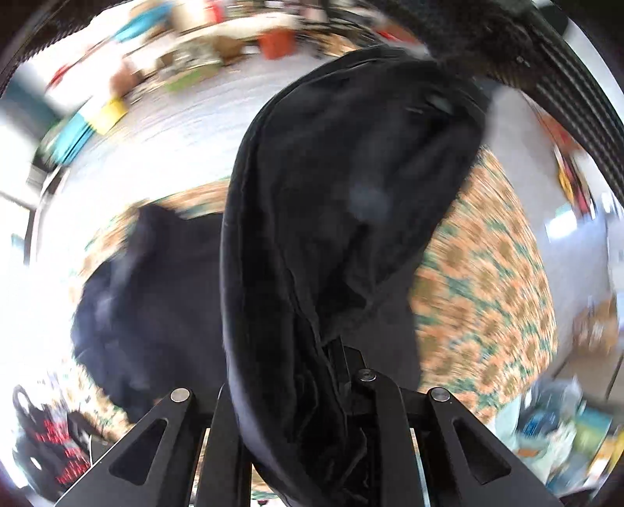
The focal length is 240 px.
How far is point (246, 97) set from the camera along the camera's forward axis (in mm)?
1179

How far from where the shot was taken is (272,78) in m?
1.216

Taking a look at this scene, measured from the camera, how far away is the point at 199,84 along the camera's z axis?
4.030 ft

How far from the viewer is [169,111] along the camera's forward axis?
1177mm

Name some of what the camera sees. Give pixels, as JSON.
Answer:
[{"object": "sunflower-print table cover", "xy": [488, 281]}, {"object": "black garment", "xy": [343, 195]}]

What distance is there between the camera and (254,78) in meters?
1.221
